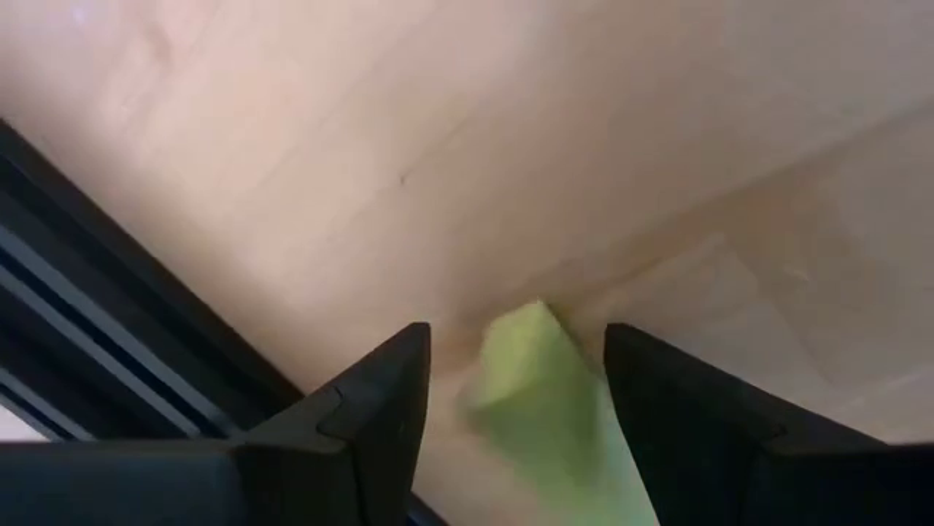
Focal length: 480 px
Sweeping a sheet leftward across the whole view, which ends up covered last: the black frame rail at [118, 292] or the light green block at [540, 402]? the black frame rail
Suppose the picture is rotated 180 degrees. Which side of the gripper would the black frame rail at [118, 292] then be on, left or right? right
